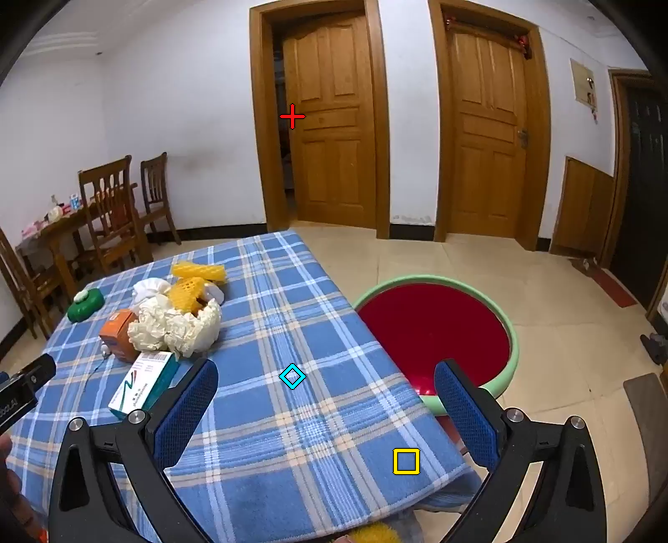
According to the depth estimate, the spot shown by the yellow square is 15 cm from the camera.
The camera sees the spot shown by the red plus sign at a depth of 191 cm.
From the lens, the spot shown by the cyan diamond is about 23 cm away.
